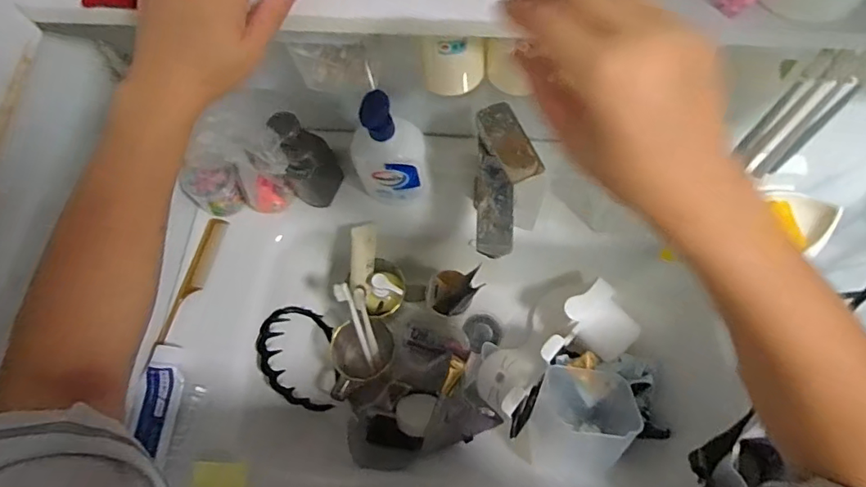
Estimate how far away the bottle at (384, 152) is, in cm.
61.0
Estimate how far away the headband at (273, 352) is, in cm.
68.6
